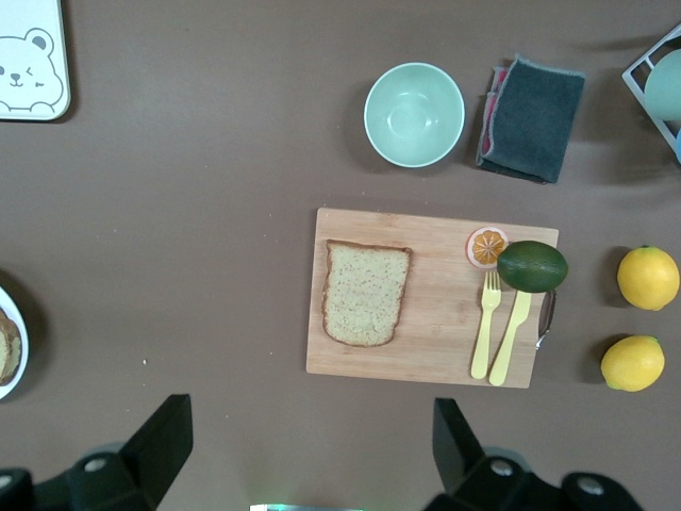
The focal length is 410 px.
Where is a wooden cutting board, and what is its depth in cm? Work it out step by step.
Location: (431, 346)
Edge pixels: (311, 290), (478, 303)
Span in the image = √((478 - 311)² + (303 - 290)²) = 168 px
Physical span ≈ 23.6 cm
Distance from the camera = focal length · physical span / span in the image = 410 · 23.6 / 168 = 57.6 cm
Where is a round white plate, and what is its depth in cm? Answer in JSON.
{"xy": [7, 306], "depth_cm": 56.0}
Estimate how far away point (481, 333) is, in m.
0.585
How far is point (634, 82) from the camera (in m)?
0.536
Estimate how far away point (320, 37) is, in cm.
52.7
